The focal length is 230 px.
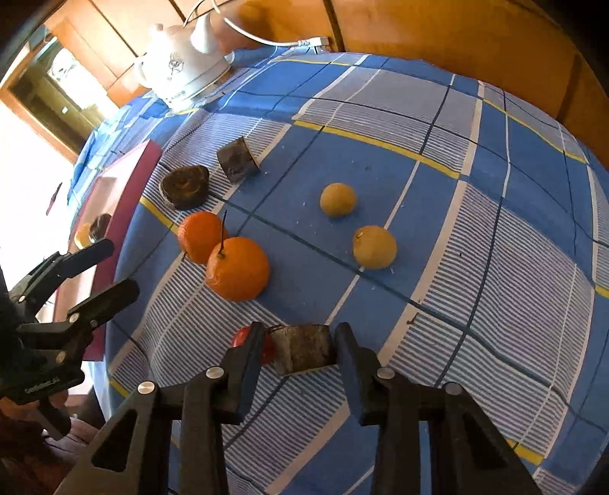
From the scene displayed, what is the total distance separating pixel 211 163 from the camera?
0.22 meters

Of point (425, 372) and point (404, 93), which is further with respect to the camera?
point (404, 93)

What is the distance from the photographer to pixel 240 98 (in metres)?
0.26

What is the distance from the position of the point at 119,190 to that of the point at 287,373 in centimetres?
38.3

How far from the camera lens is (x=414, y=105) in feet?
0.59

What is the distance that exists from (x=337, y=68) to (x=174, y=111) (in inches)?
12.52

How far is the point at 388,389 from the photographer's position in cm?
6.9

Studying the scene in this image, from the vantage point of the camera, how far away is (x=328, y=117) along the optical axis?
201mm

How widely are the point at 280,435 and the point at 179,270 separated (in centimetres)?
15.1

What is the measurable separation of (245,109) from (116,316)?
27.9 cm

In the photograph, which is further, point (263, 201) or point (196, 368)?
point (263, 201)

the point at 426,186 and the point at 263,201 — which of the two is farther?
the point at 263,201

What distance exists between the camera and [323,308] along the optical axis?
0.14 meters

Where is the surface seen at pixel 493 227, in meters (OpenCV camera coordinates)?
(0.140, -0.028, 0.125)

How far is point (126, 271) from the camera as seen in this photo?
185mm

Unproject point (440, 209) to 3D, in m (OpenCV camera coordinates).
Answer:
(0.100, -0.040, 0.142)

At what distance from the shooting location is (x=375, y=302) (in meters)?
0.14
